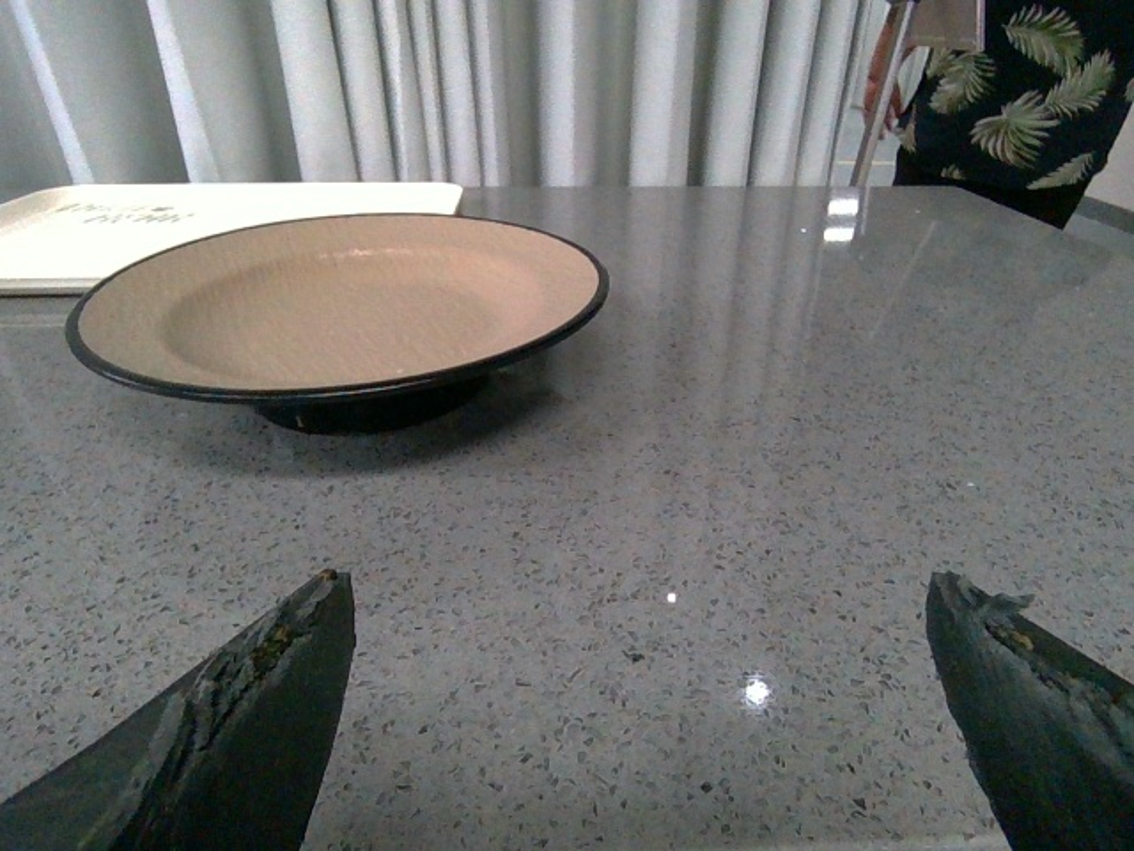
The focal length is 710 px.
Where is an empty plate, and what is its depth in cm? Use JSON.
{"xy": [339, 311], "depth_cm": 36.5}
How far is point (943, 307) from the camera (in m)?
0.431
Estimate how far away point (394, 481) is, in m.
0.264
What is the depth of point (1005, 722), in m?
0.083
